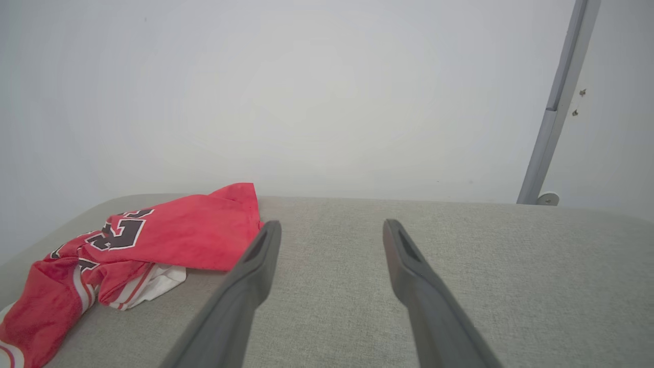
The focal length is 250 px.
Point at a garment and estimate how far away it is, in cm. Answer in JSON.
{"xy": [121, 263], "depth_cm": 27.2}
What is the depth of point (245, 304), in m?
0.073
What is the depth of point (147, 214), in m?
0.324
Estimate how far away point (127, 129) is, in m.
0.682
